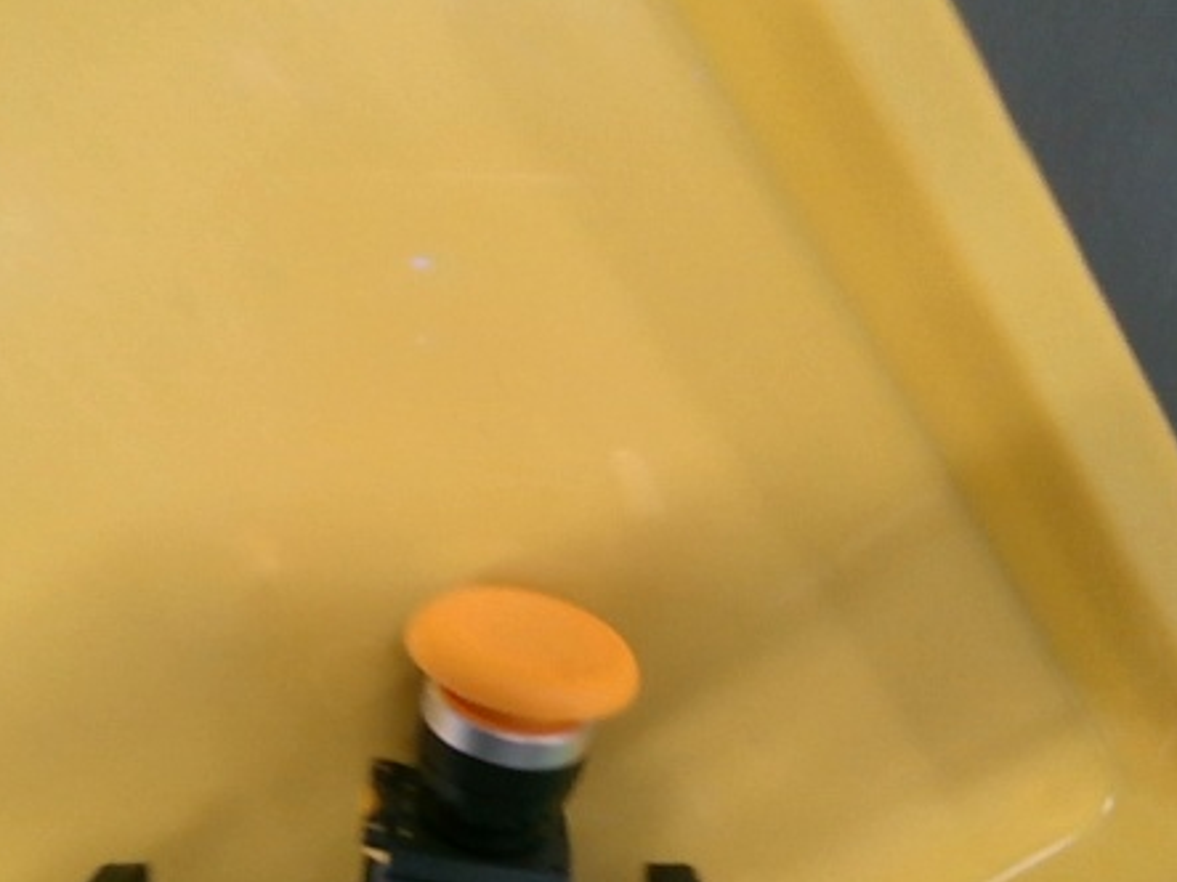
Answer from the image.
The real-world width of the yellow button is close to 0.04 m.
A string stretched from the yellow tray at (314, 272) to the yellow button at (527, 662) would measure 0.07 m.
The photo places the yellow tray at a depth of 0.17 m.
